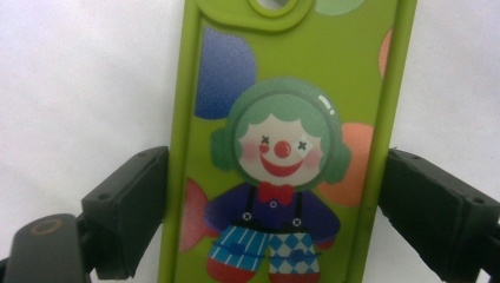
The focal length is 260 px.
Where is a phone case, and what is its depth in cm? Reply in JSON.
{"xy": [293, 63], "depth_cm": 7.8}
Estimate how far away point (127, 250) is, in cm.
6.2
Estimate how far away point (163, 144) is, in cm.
10.1
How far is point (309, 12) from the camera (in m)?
0.076
